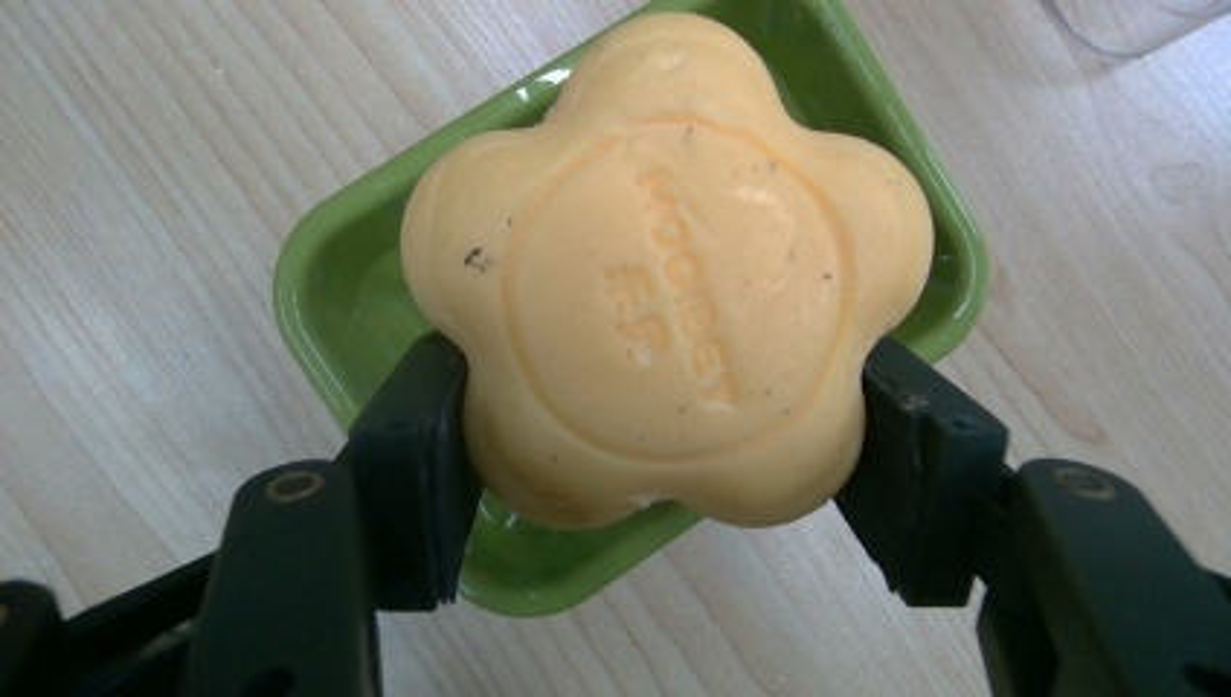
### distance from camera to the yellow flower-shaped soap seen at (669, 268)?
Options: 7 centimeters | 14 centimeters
7 centimeters

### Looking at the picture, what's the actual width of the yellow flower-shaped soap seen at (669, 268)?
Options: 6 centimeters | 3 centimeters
6 centimeters

